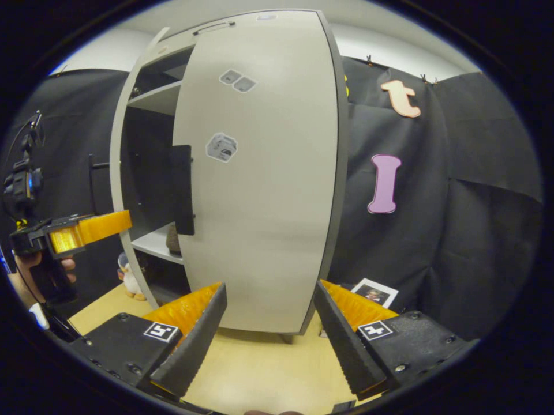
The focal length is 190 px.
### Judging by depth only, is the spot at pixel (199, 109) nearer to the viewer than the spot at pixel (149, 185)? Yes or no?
Yes.

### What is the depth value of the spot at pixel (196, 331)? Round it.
Around 7 centimeters.

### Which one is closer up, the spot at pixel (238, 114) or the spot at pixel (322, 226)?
The spot at pixel (238, 114) is closer.

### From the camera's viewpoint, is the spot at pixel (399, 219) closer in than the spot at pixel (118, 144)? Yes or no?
No.

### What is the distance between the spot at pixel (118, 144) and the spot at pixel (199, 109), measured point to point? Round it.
30 centimeters

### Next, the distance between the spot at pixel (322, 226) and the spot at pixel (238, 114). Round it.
They're about 23 centimeters apart.

